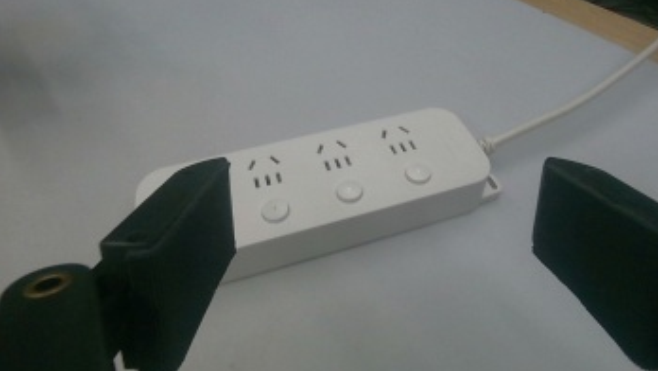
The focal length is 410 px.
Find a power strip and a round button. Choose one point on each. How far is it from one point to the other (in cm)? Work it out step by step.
Power strip: pixel (348, 186), depth ≈ 23.4 cm
Round button: pixel (275, 209), depth ≈ 22.3 cm
Offset in the image plane ≈ 4.2 cm
Depth offset = 23.4 − 22.3 = 1.1 cm
Total distance = √(offset in the image plane² + depth offset²) = √(4.2² + 1.1²) = 4.3 cm
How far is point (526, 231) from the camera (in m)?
0.251
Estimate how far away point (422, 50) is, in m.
0.382
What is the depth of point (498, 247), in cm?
24.4
